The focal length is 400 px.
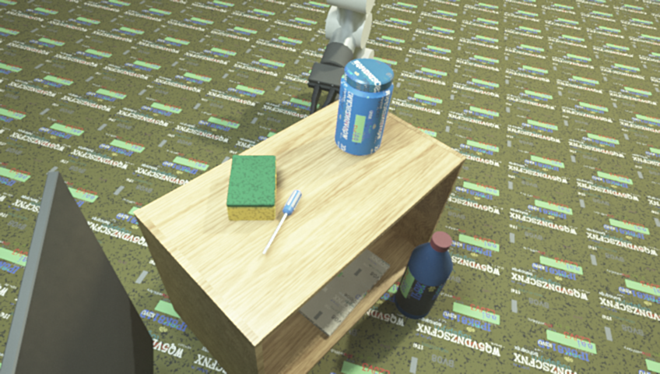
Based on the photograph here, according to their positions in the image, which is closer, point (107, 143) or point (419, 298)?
point (419, 298)

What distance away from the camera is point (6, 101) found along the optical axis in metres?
1.058

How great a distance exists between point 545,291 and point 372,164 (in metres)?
0.465

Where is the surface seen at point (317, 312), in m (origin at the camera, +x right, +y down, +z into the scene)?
(-0.022, 0.218, 0.703)

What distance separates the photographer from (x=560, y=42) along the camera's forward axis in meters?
1.580

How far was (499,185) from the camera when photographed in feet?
3.252

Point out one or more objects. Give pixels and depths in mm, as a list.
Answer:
- sponge [252,188]: 514 mm
- bottle [424,276]: 634 mm
- screwdriver [286,212]: 521 mm
- jar [363,106]: 551 mm

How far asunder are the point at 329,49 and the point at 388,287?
554 mm

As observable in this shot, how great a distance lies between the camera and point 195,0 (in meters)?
1.575

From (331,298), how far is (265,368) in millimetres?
160

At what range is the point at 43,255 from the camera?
0.938 feet

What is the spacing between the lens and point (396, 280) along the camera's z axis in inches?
30.49

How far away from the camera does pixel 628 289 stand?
811 mm

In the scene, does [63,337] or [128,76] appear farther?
[128,76]

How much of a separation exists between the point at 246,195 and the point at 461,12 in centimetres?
156.0

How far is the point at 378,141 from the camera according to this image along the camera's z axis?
61.3cm

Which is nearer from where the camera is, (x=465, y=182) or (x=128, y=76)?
(x=465, y=182)

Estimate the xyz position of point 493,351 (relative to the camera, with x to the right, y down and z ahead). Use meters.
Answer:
(0.282, 0.284, 0.701)
